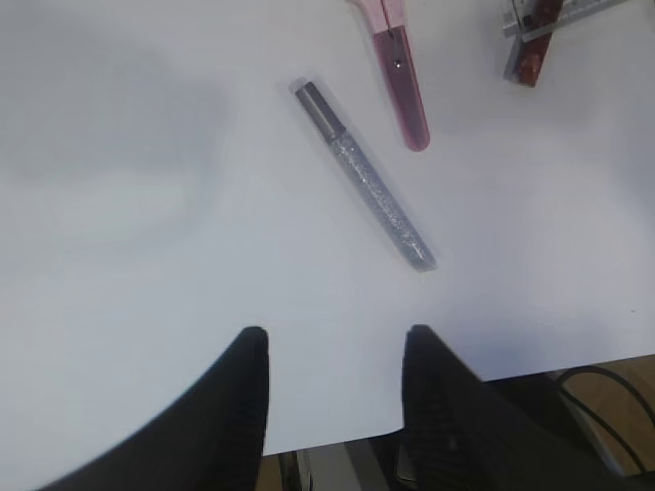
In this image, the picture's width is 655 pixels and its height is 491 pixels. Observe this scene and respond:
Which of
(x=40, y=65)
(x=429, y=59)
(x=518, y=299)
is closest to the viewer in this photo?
(x=40, y=65)

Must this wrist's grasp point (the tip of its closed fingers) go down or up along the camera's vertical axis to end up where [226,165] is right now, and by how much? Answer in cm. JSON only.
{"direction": "up", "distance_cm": 6.8}

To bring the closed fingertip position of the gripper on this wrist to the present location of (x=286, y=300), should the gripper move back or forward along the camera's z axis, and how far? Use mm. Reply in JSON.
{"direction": "forward", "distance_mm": 179}

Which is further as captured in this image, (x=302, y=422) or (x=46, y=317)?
(x=302, y=422)

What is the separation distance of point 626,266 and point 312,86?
23.5 cm

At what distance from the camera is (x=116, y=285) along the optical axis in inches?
11.13

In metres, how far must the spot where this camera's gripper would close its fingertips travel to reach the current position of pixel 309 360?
0.194

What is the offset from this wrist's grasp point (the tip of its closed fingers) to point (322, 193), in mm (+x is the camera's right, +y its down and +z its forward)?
(-5, -52, 172)

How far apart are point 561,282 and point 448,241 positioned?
3.24 inches

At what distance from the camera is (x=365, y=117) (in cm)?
28.9

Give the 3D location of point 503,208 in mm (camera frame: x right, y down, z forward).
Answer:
(108, -13, 312)

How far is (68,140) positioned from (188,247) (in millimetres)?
83

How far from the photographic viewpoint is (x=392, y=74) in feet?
0.933

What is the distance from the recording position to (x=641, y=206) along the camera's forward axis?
0.327 meters

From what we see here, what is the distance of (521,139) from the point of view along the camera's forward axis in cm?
30.7

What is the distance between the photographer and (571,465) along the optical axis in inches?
2.62

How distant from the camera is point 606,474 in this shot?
6.5 cm

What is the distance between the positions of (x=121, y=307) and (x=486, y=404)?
247mm

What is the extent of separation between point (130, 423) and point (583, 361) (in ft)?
0.952

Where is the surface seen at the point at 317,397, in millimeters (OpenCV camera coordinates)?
(-6, 104, 312)

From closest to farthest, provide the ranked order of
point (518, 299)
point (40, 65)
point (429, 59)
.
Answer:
point (40, 65) < point (429, 59) < point (518, 299)

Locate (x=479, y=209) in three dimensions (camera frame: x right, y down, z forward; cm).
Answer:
(9.3, -1.2, 30.9)

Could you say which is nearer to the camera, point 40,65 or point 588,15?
point 40,65

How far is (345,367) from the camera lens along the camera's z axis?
0.312 m

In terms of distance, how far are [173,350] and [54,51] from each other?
172 mm

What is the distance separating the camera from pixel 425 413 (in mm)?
99

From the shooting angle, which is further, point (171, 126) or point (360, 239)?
point (360, 239)
